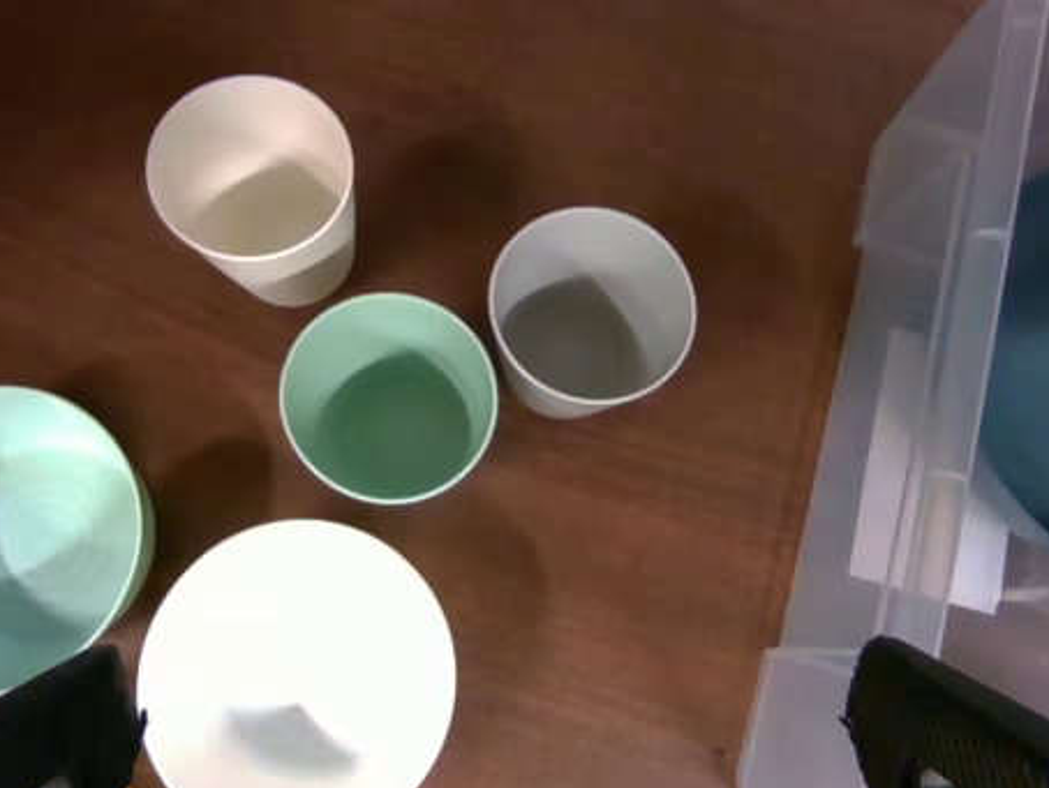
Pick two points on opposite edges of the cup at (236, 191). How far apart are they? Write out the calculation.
True size: about 8.3 cm
Opposite edges: (149, 191), (352, 191)
Size in pixels = 352 - 149 = 203 px
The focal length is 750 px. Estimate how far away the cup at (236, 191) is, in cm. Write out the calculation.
Depth = focal length * true size / size in pixels = 750 * 8.3 / 203 = 30.7 cm
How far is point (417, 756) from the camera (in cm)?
29.1
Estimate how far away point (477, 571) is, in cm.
34.2
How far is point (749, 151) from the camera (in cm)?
38.9
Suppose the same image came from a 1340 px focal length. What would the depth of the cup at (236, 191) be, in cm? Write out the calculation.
Depth = focal length * true size / size in pixels = 1340 * 8.3 / 203 = 54.8 cm
